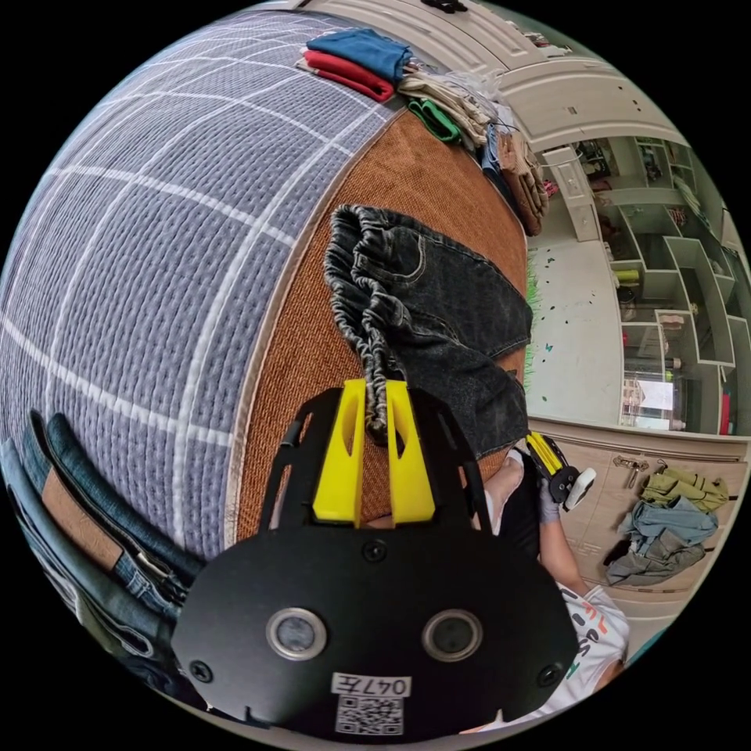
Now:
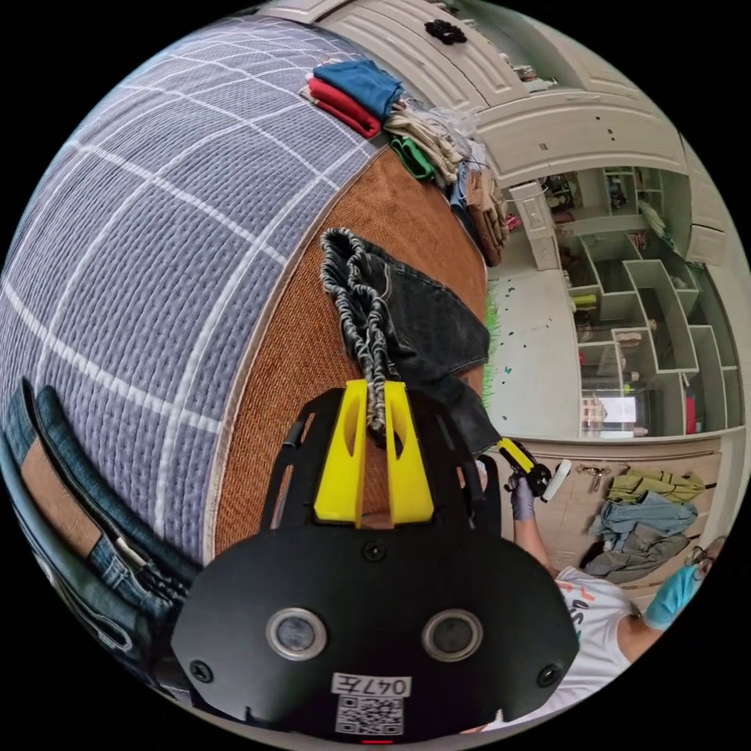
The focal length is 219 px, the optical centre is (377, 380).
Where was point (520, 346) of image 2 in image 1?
[562, 322]
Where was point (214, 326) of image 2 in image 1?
[214, 328]
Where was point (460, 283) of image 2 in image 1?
[501, 255]
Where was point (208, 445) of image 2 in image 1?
[220, 459]
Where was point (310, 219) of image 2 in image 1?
[320, 190]
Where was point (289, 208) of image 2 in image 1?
[293, 181]
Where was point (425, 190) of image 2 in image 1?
[454, 153]
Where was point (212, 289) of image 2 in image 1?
[208, 285]
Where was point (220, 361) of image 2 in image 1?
[224, 367]
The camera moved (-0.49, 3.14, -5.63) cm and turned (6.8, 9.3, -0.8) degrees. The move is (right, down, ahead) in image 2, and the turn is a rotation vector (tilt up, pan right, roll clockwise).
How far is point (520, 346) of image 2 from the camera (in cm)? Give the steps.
Match in image 1: (562, 322)
Lens distortion: too large to triangulate
Depth by eye ≈ 202.8 cm
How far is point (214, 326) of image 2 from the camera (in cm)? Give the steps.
Match in image 1: (214, 328)
Lens distortion: too large to triangulate
Depth by eye ≈ 23.8 cm
